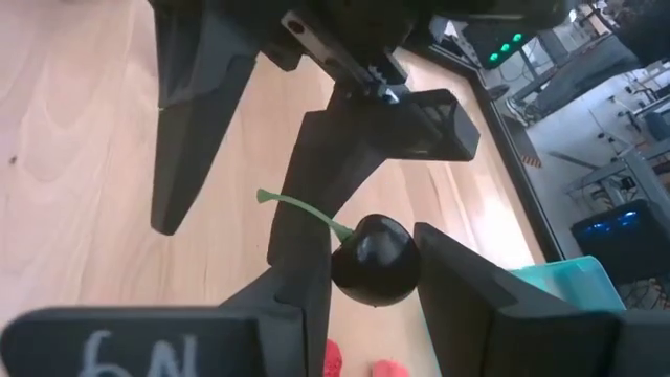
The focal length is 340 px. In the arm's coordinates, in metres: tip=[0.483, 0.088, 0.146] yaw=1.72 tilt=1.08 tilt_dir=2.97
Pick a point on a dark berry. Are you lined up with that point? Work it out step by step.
Dark berry: at (374, 260)
Where the gripper would land, going straight down: (368, 245)
Offset right in the image: about -0.005 m
Offset up in the image: about -0.009 m
Image right, in the arm's axes = (cos(yaw), sin(yaw)) = (cos(1.72), sin(1.72)) = (-0.149, 0.989)
Image up, in the arm's axes = (-sin(yaw), cos(yaw)) = (-0.989, -0.149)
Move = offset right * image right + offset up * image up = -0.005 * (-0.149, 0.989) + (-0.009) * (-0.989, -0.149) = (0.010, -0.004) m
Goal = tip + move = (0.483, 0.088) + (0.010, -0.004) = (0.493, 0.084) m
Distance to move = sqrt(0.010^2 + (-0.004)^2) = 0.011 m
Lined up (within 0.02 m)? 0.011 < 0.02, so yes
